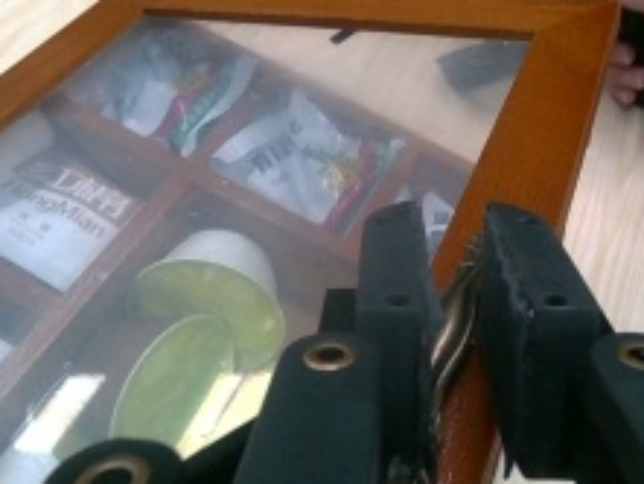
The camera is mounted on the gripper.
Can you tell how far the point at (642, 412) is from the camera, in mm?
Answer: around 61 millimetres
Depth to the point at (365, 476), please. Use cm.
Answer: around 6 centimetres
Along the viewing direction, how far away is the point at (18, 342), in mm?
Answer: around 189 millimetres
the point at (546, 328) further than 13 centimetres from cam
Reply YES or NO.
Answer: NO
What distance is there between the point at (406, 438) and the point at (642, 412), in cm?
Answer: around 3 centimetres
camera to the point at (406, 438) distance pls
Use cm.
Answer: around 8 centimetres
